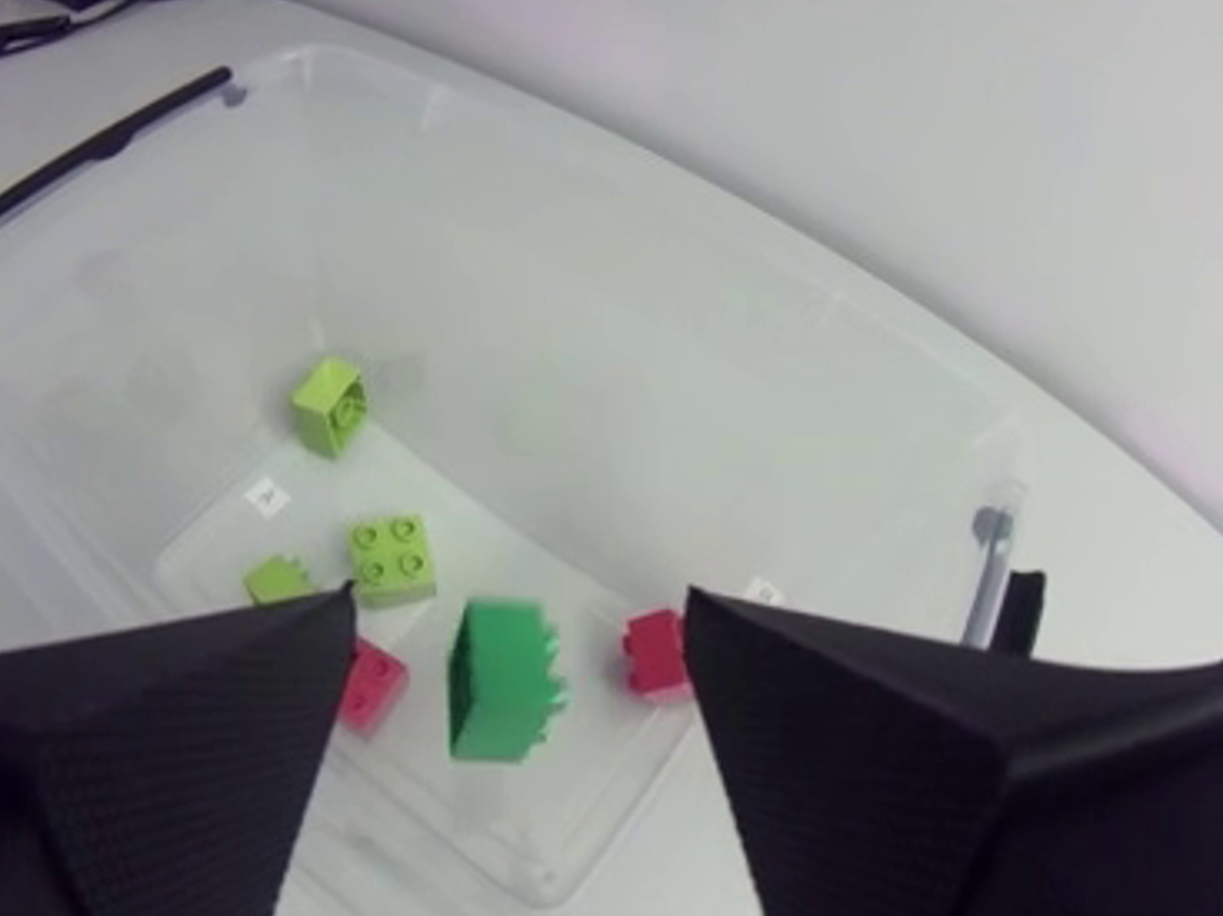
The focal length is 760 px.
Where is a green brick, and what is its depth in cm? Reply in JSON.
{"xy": [394, 561], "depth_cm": 30.1}
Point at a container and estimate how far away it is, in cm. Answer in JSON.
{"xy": [674, 414], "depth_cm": 24.8}
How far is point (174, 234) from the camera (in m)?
0.24
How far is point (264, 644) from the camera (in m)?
0.08
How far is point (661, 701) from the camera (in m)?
0.28
